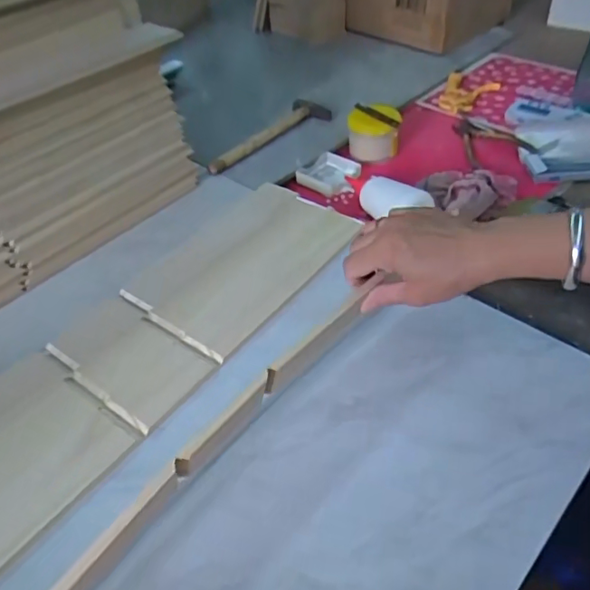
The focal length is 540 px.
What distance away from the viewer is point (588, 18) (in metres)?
1.157

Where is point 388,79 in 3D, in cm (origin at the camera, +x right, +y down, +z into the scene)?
(18.2, -42.0, 104.6)

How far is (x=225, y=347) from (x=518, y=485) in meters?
0.294

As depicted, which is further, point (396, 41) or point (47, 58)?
point (396, 41)

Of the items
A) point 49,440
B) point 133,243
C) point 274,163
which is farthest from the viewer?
point 274,163

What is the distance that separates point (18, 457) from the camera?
480mm

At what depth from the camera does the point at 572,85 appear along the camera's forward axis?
101.6 centimetres

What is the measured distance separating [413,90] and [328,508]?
879mm

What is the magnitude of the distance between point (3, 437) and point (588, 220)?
1.739 feet

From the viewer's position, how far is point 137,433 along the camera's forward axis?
48.5 centimetres

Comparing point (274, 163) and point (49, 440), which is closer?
point (49, 440)

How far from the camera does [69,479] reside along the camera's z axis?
1.521ft

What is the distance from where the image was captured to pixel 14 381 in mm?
539

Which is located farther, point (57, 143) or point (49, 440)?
point (57, 143)

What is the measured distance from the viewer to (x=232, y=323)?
585mm

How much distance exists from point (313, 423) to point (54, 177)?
40.5 cm

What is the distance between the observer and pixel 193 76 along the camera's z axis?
3.357 feet

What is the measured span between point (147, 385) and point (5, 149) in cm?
28.5

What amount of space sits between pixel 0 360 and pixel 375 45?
3.134 ft

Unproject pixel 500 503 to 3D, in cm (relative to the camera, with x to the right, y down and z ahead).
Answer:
(16.1, 16.3, 42.1)

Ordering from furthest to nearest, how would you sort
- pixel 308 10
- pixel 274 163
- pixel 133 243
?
pixel 308 10, pixel 274 163, pixel 133 243

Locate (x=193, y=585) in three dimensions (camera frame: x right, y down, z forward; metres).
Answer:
(-0.074, 0.212, 0.393)

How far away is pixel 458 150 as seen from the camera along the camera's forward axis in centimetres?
87.1
